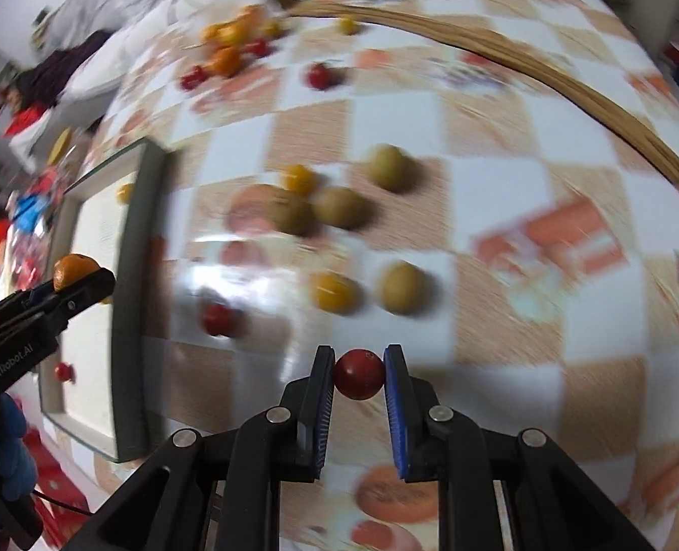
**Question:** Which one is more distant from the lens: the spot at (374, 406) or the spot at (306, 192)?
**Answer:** spot at (306, 192)

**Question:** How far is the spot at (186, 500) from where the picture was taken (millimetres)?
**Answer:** 46

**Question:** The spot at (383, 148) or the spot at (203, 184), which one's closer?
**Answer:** spot at (383, 148)

